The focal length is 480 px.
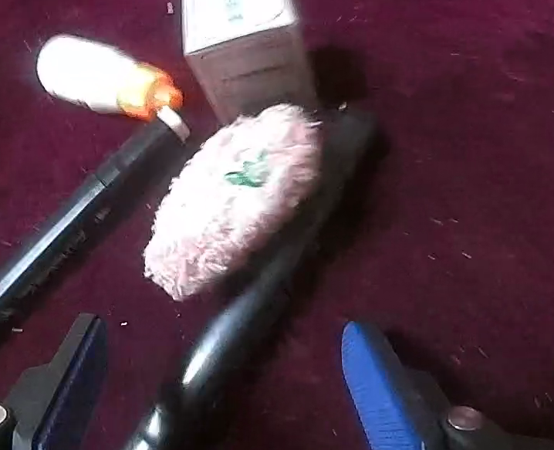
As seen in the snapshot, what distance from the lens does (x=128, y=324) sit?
0.489 ft

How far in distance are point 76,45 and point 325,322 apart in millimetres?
152

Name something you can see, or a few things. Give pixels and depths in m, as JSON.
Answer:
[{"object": "pink puff", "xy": [239, 200], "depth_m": 0.120}, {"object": "dark pen", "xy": [247, 316], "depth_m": 0.128}]

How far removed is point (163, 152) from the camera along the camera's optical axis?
0.166 meters

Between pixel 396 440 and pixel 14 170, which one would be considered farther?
pixel 14 170

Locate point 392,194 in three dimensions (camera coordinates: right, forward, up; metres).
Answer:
(0.036, 0.145, 0.009)

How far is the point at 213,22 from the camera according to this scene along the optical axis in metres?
0.132

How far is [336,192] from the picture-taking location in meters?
0.141

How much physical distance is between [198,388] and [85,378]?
0.131ft

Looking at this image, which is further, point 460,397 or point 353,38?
point 353,38

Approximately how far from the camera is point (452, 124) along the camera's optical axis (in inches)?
5.85

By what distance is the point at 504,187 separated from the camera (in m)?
0.135

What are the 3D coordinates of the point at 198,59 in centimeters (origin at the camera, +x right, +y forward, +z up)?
(-2.3, 13.4, 5.0)

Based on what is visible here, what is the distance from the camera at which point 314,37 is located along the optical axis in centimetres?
18.0

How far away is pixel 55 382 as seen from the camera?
82 millimetres

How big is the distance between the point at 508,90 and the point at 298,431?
13.0 cm

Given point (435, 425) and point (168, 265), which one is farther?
point (168, 265)

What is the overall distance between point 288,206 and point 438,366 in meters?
0.060
